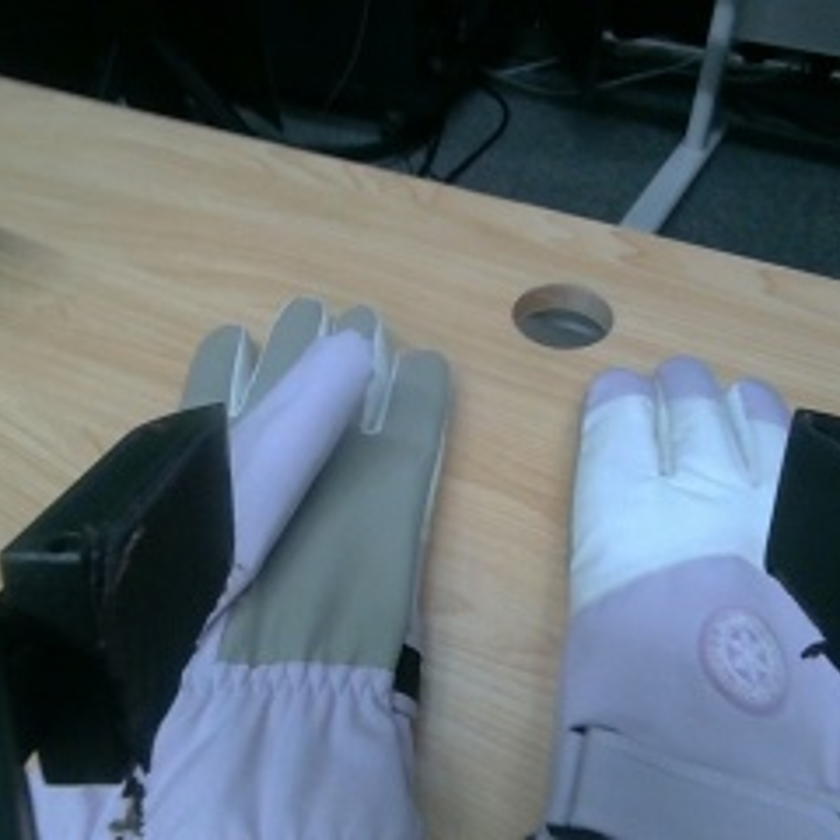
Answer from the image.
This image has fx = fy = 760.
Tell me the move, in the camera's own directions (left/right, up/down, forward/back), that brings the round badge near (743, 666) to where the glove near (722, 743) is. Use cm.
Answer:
1.0 cm to the left / 1.8 cm down / 1.1 cm back
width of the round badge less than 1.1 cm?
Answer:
No
